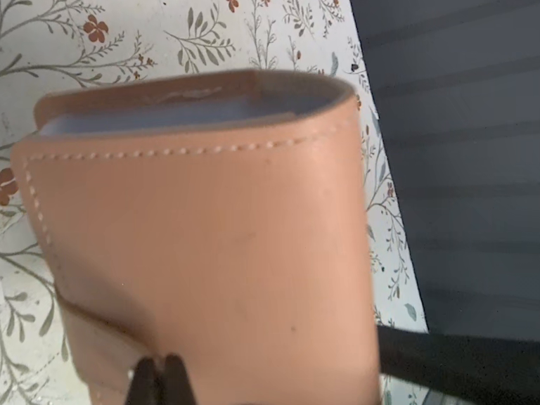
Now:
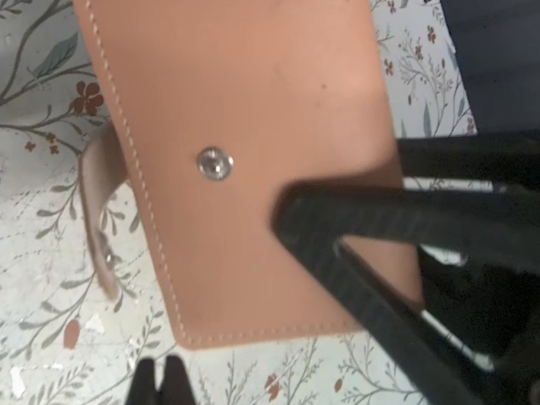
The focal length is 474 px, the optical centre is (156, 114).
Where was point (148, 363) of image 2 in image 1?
on the gripper
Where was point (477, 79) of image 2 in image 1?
[396, 143]
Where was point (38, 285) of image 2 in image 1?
out of view
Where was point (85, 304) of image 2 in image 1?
out of view
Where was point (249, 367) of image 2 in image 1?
out of view
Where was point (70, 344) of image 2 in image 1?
out of view
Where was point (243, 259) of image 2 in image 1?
out of view
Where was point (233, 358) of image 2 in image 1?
out of view
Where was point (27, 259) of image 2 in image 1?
out of view
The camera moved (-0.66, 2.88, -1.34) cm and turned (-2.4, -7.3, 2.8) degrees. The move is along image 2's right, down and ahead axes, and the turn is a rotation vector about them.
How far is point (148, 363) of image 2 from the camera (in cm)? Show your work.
In image 1: it moves with the camera, so can't triangulate
Depth ≈ 9.1 cm
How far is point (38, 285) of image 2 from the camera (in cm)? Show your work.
In image 1: out of view, so can't triangulate
Depth ≈ 19.1 cm
